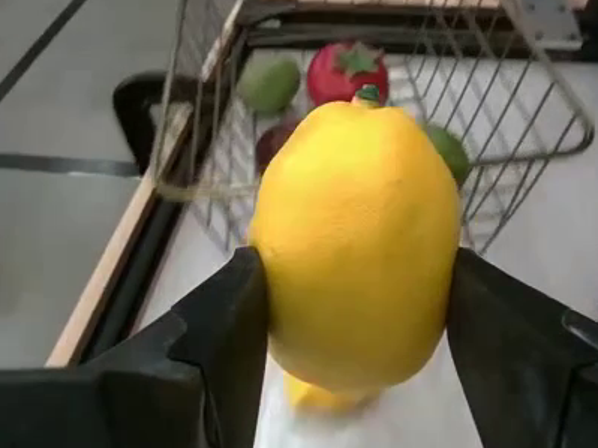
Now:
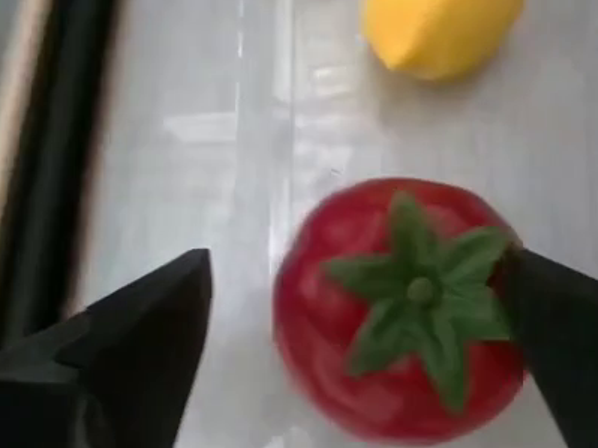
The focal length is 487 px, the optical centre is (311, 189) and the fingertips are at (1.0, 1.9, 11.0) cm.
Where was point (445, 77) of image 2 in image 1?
[345, 404]
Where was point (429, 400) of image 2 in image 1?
out of view
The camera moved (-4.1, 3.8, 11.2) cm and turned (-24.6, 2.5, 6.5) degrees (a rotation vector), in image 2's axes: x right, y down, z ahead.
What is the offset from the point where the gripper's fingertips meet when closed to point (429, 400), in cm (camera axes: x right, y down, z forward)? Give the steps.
In image 1: out of view, so can't triangulate
Estimated depth ≈ 9.9 cm
Right of the camera = (x - centre x) × depth / focal length = (429 - 311) × 9.9 / 487 = 2.4 cm
Down from the camera = (y - centre y) × depth / focal length = (400 - 189) × 9.9 / 487 = 4.3 cm
From the fingertips = (right, down, depth) - fingertips = (2.4, 4.3, 9.9) - (1.0, 1.9, 11.0) = (1.4, 2.4, -1.1) cm
If I closed now, would that point be between the fingertips? no
